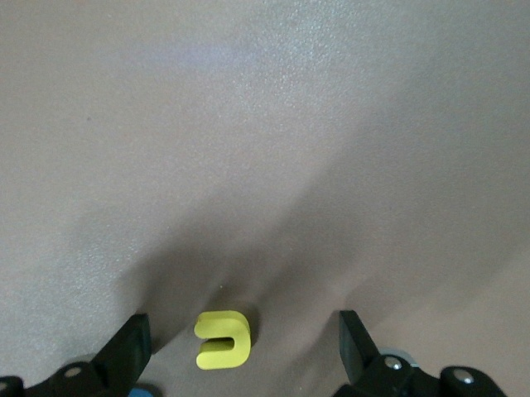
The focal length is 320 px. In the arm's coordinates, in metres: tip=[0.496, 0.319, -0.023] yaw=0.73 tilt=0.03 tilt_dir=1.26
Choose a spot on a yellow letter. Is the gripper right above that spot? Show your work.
Yellow letter: pixel (222, 340)
Where the gripper would land: (245, 316)
Offset right in the picture ≈ -0.010 m
Offset up in the picture ≈ -0.003 m
Picture right, in the arm's axes = (cos(yaw), sin(yaw)) = (cos(0.73), sin(0.73)) = (0.745, 0.667)
Picture up, in the arm's axes = (-sin(yaw), cos(yaw)) = (-0.667, 0.745)
Move = offset right × picture right + offset up × picture up = -0.010 × (0.745, 0.667) + (-0.003) × (-0.667, 0.745) = (-0.005, -0.009) m
Goal = tip + move = (0.496, 0.319) + (-0.005, -0.009) = (0.491, 0.310) m
Distance to move = √((-0.005)² + (-0.009)²) = 0.010 m
Lined up (within 0.02 m)? 0.010 < 0.02, so yes
